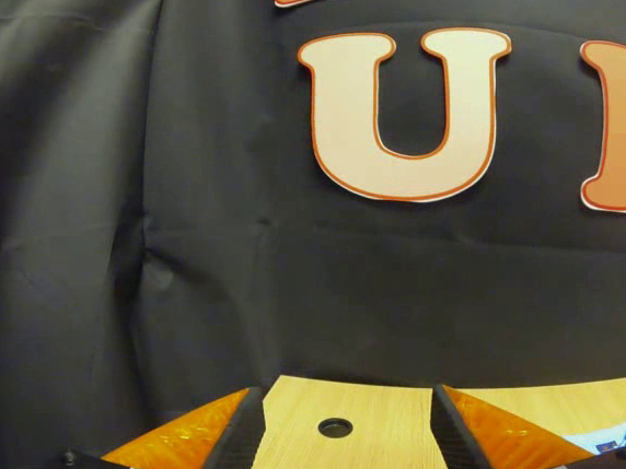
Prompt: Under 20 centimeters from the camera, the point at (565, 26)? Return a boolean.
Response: false

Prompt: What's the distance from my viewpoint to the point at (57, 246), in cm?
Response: 39.9 centimeters

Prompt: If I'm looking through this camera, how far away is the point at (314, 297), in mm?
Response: 596 millimeters

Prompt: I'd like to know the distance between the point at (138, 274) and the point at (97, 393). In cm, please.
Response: 23.0 centimeters

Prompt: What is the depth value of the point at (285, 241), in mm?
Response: 595 millimeters

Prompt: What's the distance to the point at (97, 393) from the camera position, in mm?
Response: 415 millimeters

